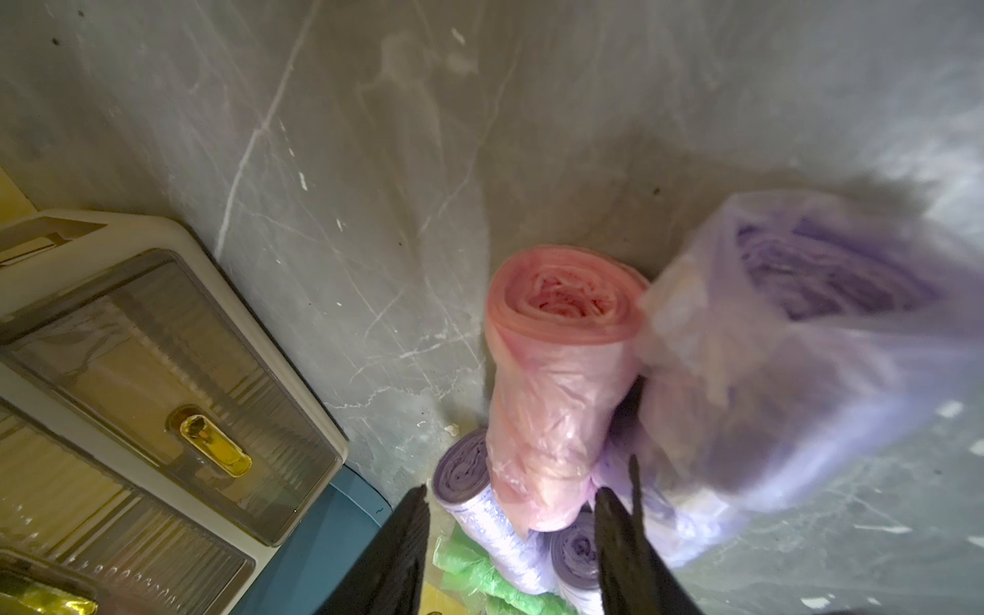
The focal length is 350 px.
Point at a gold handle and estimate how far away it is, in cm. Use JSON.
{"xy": [203, 434], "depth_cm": 19.1}
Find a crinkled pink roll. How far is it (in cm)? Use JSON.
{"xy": [586, 285], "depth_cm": 7.7}
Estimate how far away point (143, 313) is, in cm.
16.4
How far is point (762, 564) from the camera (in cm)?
14.4
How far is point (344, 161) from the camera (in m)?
0.110
